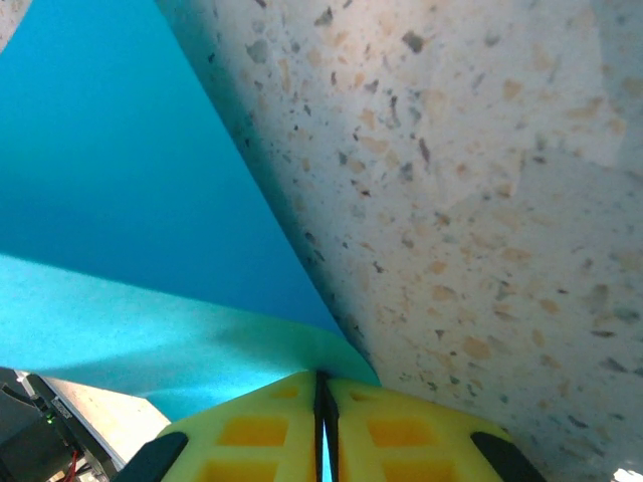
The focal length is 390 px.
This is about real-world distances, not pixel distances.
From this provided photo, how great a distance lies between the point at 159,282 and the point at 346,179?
3.6cm

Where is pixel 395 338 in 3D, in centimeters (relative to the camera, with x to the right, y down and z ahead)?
(1.3, 1.7, 7.2)

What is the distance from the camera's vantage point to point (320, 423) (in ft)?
0.24

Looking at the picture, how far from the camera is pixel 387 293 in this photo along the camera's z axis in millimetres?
68

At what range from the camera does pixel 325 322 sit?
7.4 cm

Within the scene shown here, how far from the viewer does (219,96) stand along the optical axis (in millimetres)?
74

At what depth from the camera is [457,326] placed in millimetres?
62

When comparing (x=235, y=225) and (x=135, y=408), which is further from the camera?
(x=135, y=408)

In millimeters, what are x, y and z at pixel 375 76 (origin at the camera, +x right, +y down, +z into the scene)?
(7, -23, 53)

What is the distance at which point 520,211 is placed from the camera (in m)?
0.05

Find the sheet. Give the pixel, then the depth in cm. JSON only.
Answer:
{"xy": [132, 201], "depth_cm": 6.5}

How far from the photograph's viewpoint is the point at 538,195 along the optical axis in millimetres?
47

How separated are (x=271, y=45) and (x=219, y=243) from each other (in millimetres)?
34

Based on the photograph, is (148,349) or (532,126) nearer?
(532,126)

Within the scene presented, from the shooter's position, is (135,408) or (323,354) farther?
(135,408)

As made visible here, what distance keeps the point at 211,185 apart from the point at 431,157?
0.04 meters

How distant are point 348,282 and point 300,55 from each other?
0.04m

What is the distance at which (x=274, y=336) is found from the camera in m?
0.08
